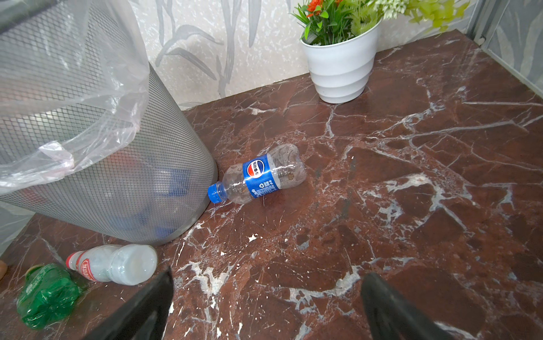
Question: what depth is the flower pot near (340, 63) at
Answer: 30.6cm.

Question: From where this photo was taken, how far away is the blue-labelled bottle near (276, 171)?
Answer: 27.4cm.

Question: Could you tell me how long the blue-labelled bottle near (276, 171) is in the real world?
Answer: 15.5cm.

Question: please estimate depth for the green bottle near (49, 294)
Answer: 29.8cm.

